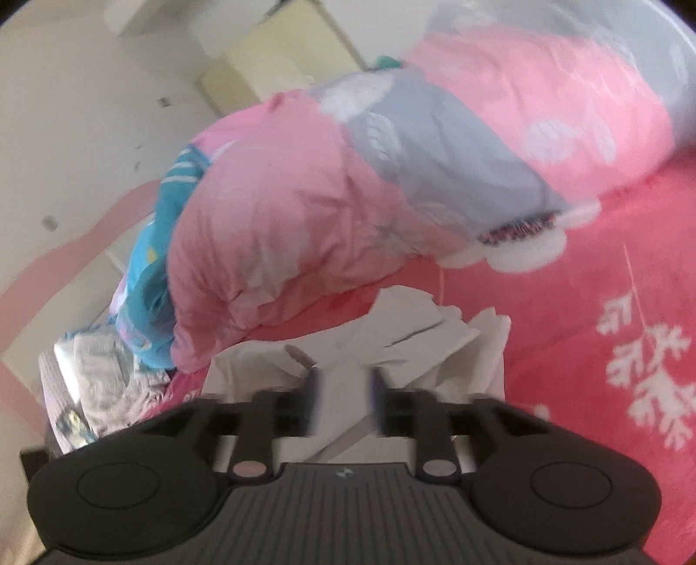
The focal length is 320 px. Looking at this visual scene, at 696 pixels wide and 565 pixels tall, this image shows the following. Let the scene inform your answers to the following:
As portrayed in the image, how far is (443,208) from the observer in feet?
1.182

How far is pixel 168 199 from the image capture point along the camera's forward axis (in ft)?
1.593

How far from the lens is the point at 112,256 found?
1.111m

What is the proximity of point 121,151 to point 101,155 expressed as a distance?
0.441 feet

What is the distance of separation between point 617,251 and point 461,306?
7.25 inches

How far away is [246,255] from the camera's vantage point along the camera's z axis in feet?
1.493

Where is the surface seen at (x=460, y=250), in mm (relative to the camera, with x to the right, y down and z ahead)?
(156, -67, 417)

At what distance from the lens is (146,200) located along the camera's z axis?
1.356 m

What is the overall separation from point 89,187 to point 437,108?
1.561m

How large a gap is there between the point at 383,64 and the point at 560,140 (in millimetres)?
2064

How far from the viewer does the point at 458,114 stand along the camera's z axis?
0.933 feet

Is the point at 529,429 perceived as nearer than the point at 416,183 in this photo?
Yes

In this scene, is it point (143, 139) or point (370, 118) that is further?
point (143, 139)

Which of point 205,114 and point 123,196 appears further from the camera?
point 205,114

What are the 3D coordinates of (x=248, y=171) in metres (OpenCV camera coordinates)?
(-0.130, -0.174, 0.402)

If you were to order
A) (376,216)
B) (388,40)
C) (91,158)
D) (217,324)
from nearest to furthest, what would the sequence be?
(376,216), (217,324), (91,158), (388,40)

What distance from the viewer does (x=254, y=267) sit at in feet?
1.548

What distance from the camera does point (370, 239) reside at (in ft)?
1.471

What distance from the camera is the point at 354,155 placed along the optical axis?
0.348 meters

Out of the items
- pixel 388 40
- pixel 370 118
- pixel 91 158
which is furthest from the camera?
pixel 388 40

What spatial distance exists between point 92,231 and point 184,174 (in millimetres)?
1007

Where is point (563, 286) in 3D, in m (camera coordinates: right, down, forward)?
(0.206, -0.013, 0.257)

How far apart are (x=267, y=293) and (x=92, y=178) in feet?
4.475
